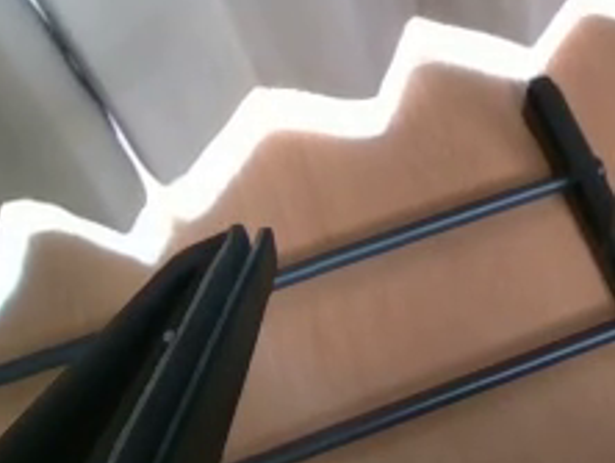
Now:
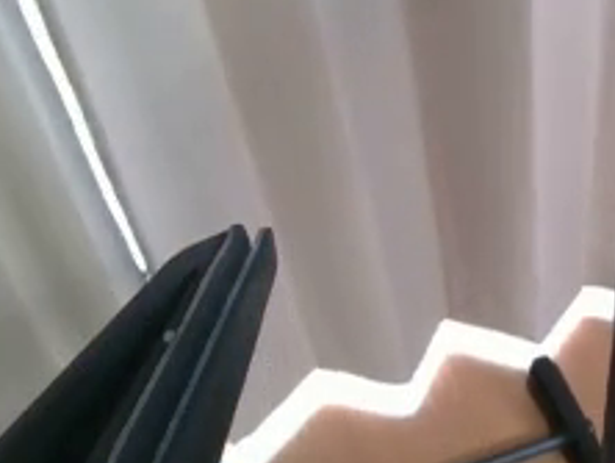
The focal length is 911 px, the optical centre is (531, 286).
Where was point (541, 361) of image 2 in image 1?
[540, 83]
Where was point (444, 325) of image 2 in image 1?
[413, 25]
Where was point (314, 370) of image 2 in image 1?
[257, 88]
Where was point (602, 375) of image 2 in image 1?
out of view
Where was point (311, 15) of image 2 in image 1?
out of view
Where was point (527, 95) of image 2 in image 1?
out of view
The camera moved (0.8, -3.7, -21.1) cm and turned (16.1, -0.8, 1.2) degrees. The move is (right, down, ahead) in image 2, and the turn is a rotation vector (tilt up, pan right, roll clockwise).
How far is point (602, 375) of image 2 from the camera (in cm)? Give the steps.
In image 1: out of view, so can't triangulate
Depth by eye ≈ 120.9 cm
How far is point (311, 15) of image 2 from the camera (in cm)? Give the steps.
In image 1: out of view, so can't triangulate
Depth by eye ≈ 74.8 cm
